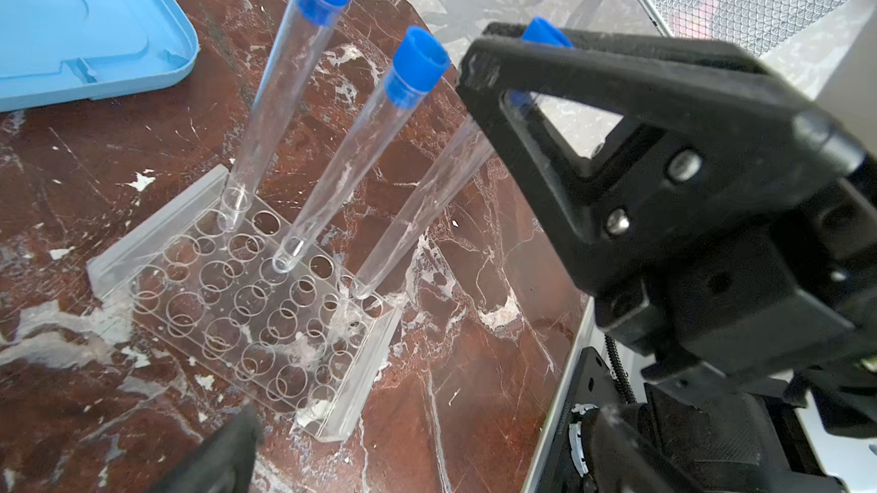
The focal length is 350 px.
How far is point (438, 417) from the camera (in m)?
0.247
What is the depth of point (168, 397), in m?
0.164
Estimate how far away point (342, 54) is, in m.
0.347
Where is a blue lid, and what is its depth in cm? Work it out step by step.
Pixel: (420, 62)
Opposite edges: (393, 58), (437, 81)
Size in the image = sqrt((437 - 393)^2 + (81 - 58)^2) = 50 px
True size ≈ 1.5 cm
Distance = focal length * true size / size in the image = 350 * 1.5 / 50 = 10.5 cm
